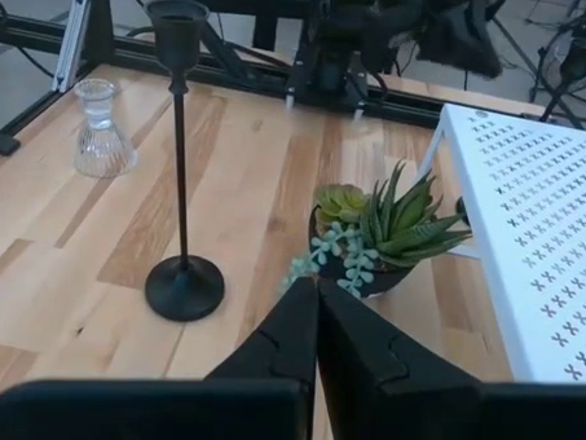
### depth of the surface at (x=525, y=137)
Approx. 0.339 meters.

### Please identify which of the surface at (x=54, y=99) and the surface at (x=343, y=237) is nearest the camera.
The surface at (x=343, y=237).

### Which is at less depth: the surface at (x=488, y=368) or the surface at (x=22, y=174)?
The surface at (x=488, y=368).

